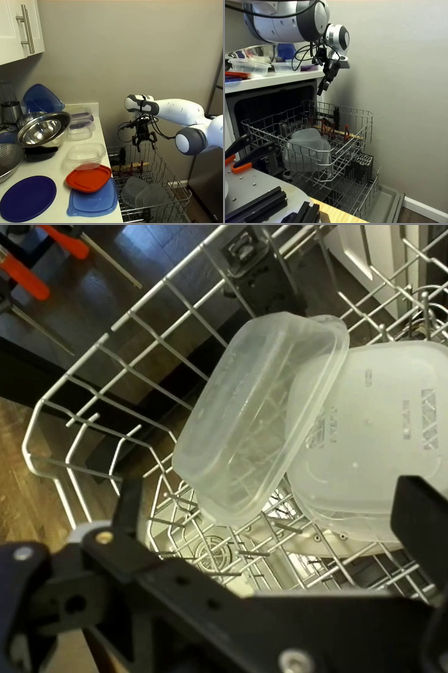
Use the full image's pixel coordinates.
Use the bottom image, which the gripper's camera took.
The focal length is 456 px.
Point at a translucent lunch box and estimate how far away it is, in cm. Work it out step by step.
Position in the image: (246, 419)
Edges: (207, 383), (306, 438)
Apparent size = sqrt((306 - 207)**2 + (438 - 383)**2) = 113 px
Real size ~ 10.9 cm
Distance = focal length * real size / apparent size = 456 * 10.9 / 113 = 44.0 cm
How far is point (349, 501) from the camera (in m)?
0.368
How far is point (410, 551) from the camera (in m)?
0.150
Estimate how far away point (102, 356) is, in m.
1.453
